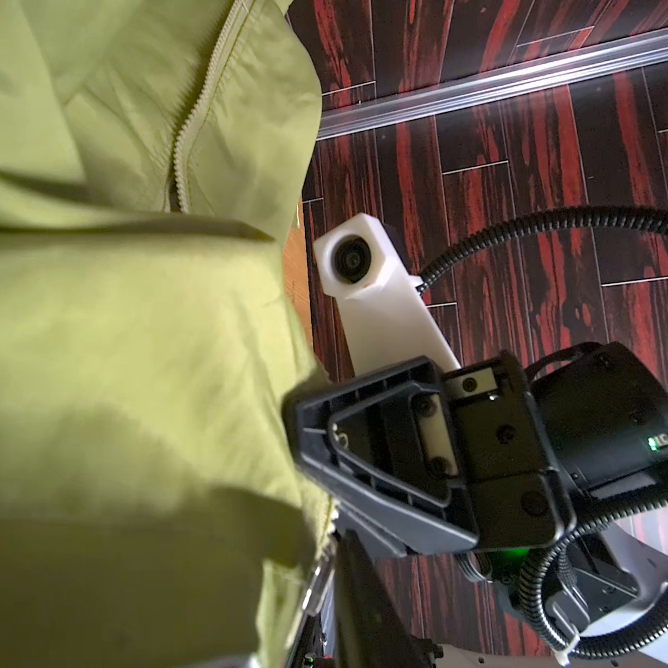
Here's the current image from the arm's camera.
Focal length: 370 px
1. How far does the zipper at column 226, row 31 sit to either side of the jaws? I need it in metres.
0.038 metres left
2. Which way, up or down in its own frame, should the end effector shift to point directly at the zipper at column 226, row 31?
up
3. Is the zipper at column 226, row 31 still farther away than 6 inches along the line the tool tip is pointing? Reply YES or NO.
YES
